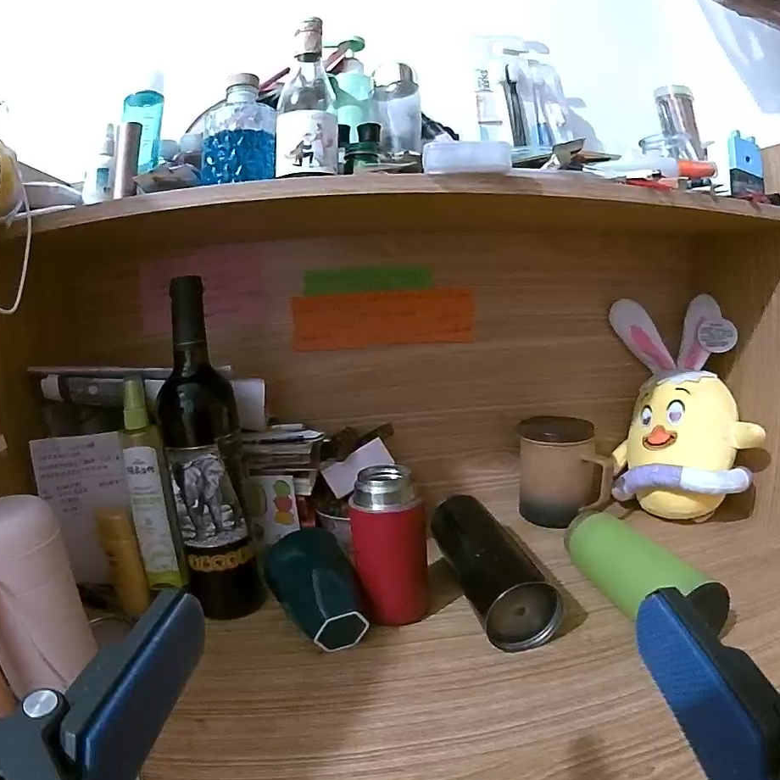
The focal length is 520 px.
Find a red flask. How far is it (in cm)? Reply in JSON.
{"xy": [386, 506], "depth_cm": 39.2}
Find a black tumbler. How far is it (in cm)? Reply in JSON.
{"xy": [517, 606], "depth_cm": 37.2}
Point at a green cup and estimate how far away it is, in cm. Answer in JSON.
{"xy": [607, 548], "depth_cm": 42.2}
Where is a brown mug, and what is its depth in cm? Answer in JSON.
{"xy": [559, 457], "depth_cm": 55.5}
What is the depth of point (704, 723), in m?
0.07
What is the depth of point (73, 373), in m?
0.39
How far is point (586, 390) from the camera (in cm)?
64.0
